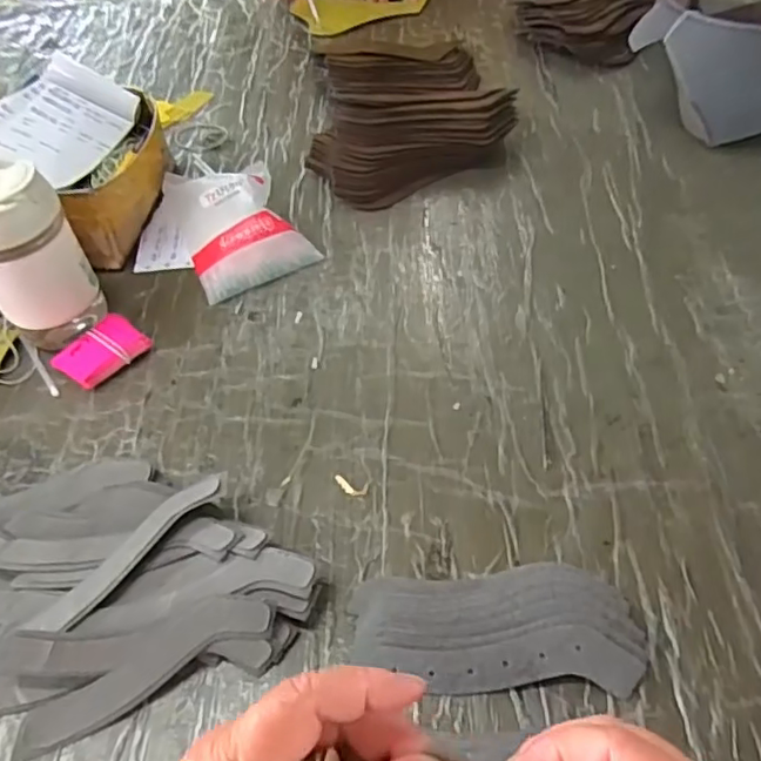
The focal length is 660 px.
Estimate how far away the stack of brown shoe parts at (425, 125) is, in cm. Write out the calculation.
Endpoints: (312, 138), (505, 138)
Physical size ≈ 22.5 cm
Size in pixels = 505 - 312 = 193 px
Depth = focal length · physical size / size in pixels = 660 · 22.5 / 193 = 76.9 cm
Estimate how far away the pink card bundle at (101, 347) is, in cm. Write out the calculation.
Endpoints: (68, 378), (135, 326)
Physical size ≈ 7.4 cm
Size in pixels = √((135 - 68)² + (378 - 326)²) = 85 px
Depth = focal length · physical size / size in pixels = 660 · 7.4 / 85 = 57.5 cm
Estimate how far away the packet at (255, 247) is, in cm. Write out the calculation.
Endpoints: (168, 178), (219, 303)
Physical size ≈ 13.7 cm
Size in pixels = √((219 - 168)² + (303 - 178)²) = 135 px
Depth = focal length · physical size / size in pixels = 660 · 13.7 / 135 = 67.0 cm
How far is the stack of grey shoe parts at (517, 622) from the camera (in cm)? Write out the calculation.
Endpoints: (354, 630), (646, 635)
Physical size ≈ 18.5 cm
Size in pixels = √((646 - 354)² + (635 - 630)²) = 292 px
Depth = focal length · physical size / size in pixels = 660 · 18.5 / 292 = 41.8 cm
